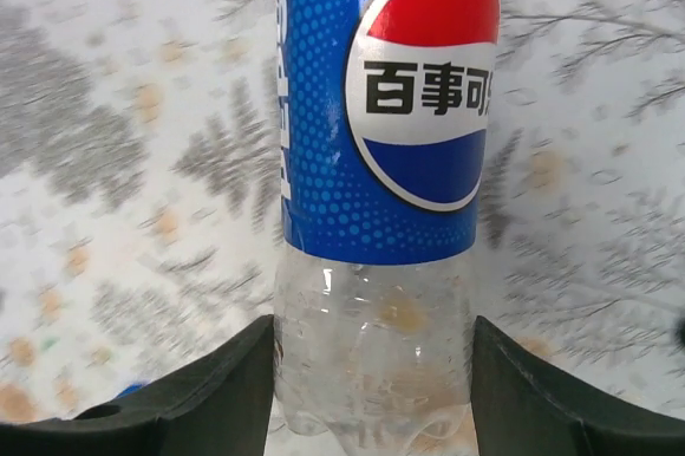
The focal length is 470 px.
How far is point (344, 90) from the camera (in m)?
0.096
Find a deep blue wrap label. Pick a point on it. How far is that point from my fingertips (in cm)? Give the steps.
Where the fingertips would meet: pixel (374, 326), depth: about 14.9 cm
Deep blue wrap label: pixel (386, 59), depth: about 9.4 cm
Forward = object depth - fingertip depth = 9.4 - 14.9 = -5.5 cm
Right of the fingertips: about 0.3 cm
Down from the fingertips: about -6.1 cm
Straight-line distance = sqrt(forward^2 + right^2 + down^2) = sqrt((-5.5)^2 + 0.3^2 + (-6.1)^2) = 8.2 cm
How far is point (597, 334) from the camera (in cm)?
19.2
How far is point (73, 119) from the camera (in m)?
0.230
